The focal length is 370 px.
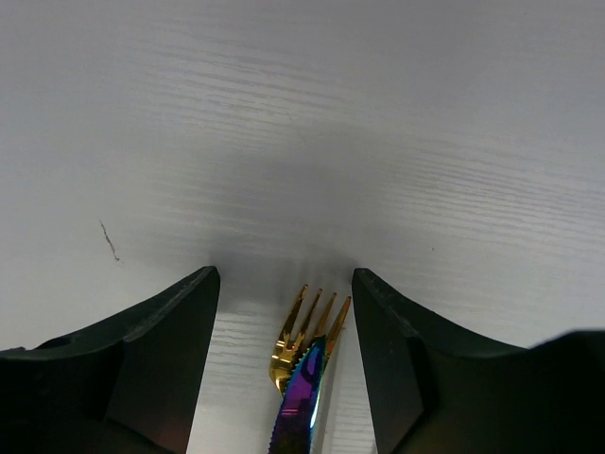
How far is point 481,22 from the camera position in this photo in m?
0.126

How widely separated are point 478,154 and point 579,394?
0.390 ft

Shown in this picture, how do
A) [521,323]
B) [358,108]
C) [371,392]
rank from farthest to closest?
1. [521,323]
2. [358,108]
3. [371,392]

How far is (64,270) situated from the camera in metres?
0.146

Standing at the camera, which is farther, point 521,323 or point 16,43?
point 521,323

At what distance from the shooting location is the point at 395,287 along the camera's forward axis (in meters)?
0.149

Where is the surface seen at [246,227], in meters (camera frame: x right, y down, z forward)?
(-0.020, -0.002, 0.142)

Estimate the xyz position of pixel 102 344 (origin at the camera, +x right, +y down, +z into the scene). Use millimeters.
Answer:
(-38, 22, 71)

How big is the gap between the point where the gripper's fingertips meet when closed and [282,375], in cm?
4.3

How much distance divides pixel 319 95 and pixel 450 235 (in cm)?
7.3

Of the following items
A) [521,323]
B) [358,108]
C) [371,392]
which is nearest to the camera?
[371,392]

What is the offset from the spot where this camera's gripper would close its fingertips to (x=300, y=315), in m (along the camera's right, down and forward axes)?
(0.006, 0.016, 0.000)

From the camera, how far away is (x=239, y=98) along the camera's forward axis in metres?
0.131

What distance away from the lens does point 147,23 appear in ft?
0.411

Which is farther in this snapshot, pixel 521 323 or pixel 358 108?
pixel 521 323

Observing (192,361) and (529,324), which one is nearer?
(192,361)

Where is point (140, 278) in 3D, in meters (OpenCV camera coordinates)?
(-0.063, 0.018, 0.147)

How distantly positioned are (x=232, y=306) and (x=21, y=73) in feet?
0.373

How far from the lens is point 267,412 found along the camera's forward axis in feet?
0.532

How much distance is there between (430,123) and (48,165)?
142 millimetres

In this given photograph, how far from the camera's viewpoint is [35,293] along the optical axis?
14.8cm

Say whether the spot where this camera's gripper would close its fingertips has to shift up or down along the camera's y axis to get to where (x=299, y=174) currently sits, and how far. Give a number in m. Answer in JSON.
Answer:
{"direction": "up", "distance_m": 0.039}

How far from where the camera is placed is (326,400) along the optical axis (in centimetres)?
16.1

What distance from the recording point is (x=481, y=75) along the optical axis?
13.0 centimetres

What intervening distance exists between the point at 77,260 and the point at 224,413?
90 millimetres

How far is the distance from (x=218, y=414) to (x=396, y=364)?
110mm

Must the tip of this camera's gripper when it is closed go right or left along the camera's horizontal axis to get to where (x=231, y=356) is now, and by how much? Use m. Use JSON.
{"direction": "left", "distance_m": 0.023}
